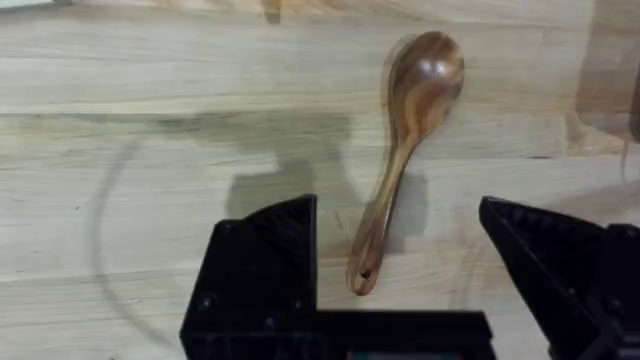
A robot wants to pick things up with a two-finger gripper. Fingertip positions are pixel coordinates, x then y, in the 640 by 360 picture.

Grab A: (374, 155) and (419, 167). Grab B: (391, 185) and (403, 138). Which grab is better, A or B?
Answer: A

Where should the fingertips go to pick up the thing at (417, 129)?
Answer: [[377, 160], [415, 168]]

